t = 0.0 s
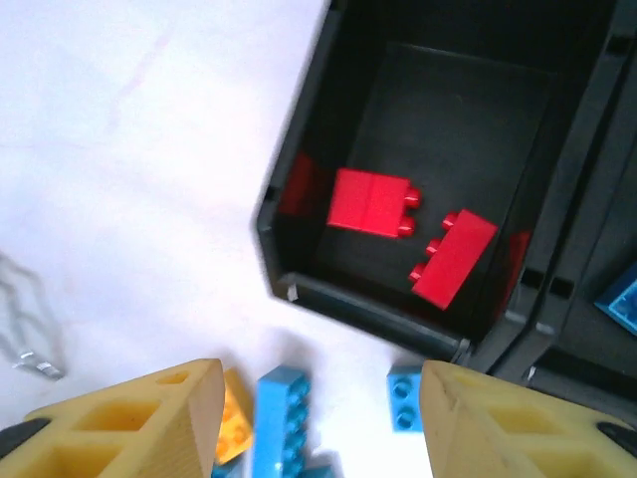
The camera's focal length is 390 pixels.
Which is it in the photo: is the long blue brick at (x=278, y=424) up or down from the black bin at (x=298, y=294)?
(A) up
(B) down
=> B
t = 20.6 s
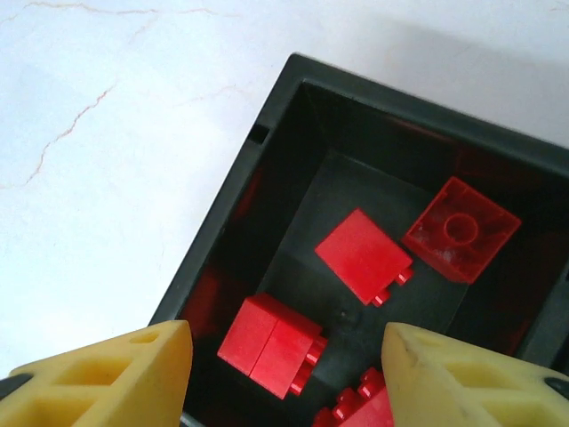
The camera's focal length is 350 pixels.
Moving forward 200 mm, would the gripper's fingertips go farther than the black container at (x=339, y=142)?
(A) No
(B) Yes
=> B
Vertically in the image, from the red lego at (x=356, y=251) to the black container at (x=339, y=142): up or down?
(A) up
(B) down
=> A
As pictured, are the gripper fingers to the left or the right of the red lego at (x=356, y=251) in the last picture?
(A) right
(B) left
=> B
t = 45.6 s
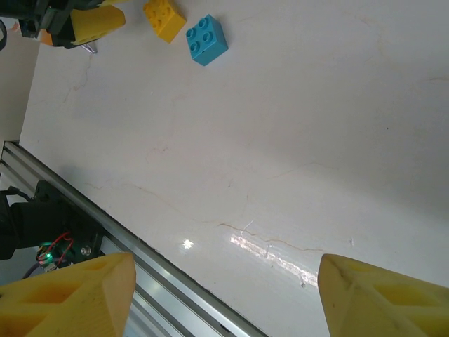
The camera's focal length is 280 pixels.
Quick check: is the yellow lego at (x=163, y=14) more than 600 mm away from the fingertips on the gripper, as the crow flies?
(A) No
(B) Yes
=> A
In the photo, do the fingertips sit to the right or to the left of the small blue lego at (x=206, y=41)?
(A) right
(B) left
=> A
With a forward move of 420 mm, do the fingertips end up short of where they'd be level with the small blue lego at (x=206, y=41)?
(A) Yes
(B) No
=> B
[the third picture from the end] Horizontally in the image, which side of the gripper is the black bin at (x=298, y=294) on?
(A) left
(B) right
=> A
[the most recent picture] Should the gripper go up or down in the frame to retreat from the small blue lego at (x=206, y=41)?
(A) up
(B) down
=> B
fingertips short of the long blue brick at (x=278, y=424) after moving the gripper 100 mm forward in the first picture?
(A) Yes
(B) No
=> B
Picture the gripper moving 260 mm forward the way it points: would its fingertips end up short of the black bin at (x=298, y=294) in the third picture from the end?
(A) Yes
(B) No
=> B
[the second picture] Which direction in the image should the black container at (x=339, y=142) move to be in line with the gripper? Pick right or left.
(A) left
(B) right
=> A
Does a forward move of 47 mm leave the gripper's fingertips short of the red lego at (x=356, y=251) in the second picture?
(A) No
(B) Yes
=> B
